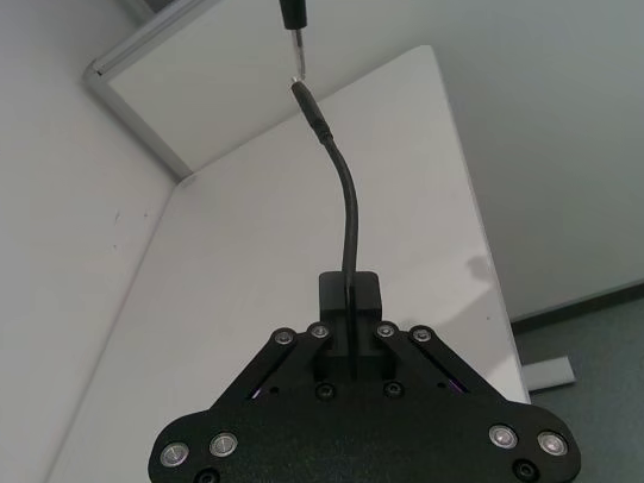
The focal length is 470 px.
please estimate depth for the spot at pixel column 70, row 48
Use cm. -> 87.0 cm
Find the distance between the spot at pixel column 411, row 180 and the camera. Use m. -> 0.532 m
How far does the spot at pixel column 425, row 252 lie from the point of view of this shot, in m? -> 0.438 m
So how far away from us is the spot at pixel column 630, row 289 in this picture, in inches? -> 49.0 in
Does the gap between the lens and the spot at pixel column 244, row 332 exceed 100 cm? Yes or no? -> no
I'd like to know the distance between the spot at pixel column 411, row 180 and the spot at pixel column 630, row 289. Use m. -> 1.046 m
